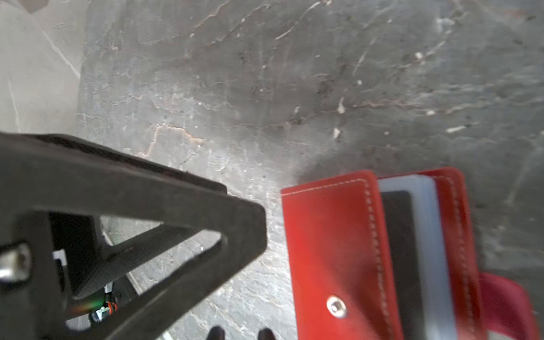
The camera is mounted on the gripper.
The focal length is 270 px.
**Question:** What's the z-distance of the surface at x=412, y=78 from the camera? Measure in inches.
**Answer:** Around 5.4 in.

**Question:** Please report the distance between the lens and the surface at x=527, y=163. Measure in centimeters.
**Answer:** Maybe 11.5 cm.

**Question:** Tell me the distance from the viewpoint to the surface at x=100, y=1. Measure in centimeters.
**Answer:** The camera is 37.7 cm from the surface at x=100, y=1.

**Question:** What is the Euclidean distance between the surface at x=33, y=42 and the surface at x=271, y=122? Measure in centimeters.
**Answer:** About 51.3 cm.

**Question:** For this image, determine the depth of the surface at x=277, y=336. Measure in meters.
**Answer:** Estimated at 0.180 m.

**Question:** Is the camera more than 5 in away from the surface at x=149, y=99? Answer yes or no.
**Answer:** Yes

